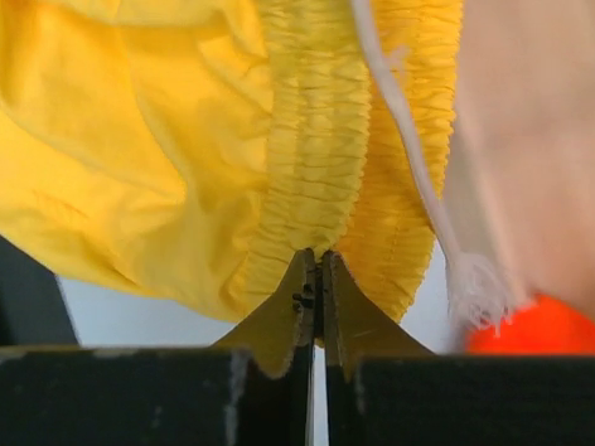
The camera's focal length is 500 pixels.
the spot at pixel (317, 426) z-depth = 8.4 centimetres
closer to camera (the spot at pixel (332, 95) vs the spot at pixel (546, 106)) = the spot at pixel (332, 95)
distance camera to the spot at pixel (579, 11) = 43.1 centimetres
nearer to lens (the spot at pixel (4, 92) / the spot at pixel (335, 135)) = the spot at pixel (335, 135)
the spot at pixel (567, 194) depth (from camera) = 42.9 centimetres
